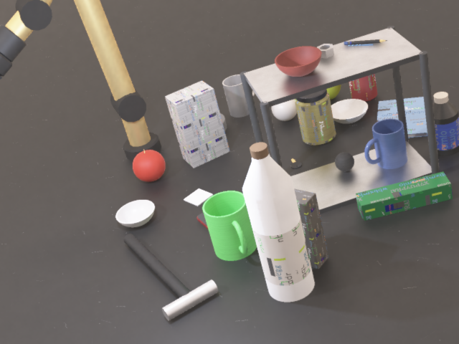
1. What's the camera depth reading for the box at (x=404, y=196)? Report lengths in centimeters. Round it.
162 cm
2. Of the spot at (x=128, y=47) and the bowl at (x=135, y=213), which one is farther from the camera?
The spot at (x=128, y=47)
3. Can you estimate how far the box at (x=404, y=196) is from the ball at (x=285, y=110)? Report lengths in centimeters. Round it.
50 cm
